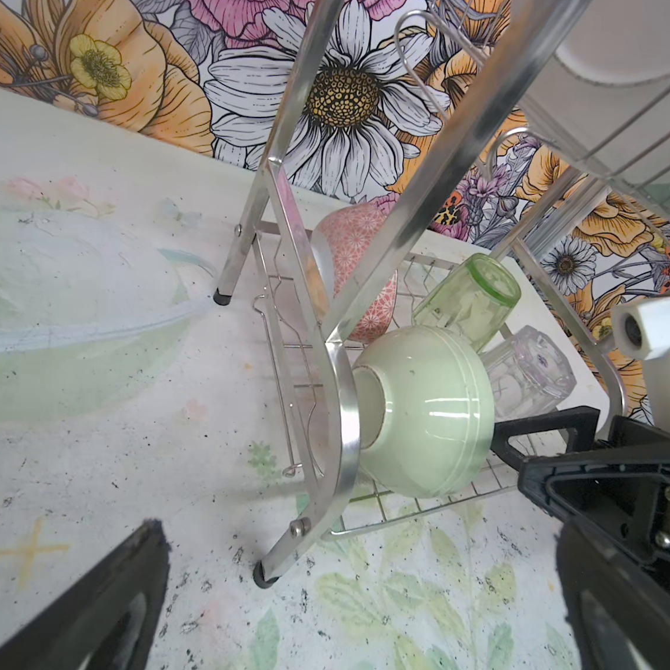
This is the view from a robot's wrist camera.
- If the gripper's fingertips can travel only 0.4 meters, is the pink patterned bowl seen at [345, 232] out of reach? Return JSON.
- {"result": false}
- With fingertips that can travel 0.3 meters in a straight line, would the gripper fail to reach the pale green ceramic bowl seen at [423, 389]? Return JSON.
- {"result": false}
